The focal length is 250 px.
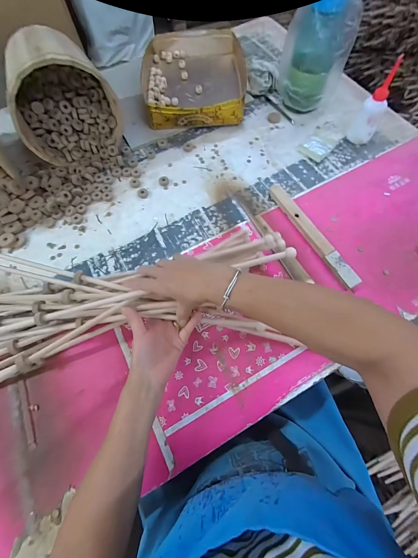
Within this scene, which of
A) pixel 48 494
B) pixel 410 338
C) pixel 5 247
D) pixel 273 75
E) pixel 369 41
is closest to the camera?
pixel 410 338

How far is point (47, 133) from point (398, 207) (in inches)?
33.35

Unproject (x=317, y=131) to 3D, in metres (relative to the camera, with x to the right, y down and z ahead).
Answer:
(0.298, -0.403, 0.673)

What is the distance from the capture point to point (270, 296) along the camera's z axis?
291 mm

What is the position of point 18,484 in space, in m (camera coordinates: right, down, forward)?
(-0.304, 0.328, 0.392)

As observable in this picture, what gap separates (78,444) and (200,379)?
0.22 meters

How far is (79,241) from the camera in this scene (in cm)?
56.7

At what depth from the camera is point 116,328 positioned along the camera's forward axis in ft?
1.57

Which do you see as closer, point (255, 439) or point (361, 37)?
point (255, 439)

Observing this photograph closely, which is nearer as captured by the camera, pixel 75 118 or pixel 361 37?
pixel 75 118

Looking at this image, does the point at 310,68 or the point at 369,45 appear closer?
the point at 310,68

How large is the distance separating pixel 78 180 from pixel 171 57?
0.54 metres

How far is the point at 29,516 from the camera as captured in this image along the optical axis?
0.37 m

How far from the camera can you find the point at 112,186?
0.62m

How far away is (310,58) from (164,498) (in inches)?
37.53

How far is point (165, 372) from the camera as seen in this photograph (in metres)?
0.39

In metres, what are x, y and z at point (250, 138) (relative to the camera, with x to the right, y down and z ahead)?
(0.114, -0.388, 0.679)

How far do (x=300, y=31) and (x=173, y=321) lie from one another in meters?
0.73

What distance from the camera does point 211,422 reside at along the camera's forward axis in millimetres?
416

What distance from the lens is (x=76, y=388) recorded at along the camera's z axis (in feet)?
1.44

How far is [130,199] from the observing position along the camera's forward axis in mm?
610

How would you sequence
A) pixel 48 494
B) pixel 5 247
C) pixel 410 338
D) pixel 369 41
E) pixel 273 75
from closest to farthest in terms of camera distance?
1. pixel 410 338
2. pixel 48 494
3. pixel 5 247
4. pixel 273 75
5. pixel 369 41

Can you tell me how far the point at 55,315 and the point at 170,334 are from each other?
0.20 m
